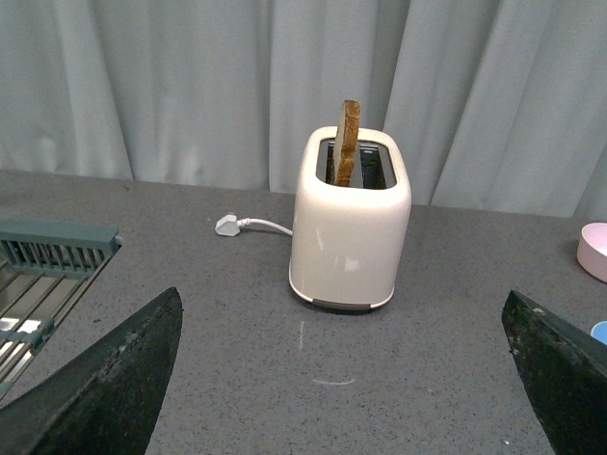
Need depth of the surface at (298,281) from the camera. Around 47 centimetres
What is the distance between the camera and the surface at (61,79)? Around 68 centimetres
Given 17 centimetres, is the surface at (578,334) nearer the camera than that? Yes
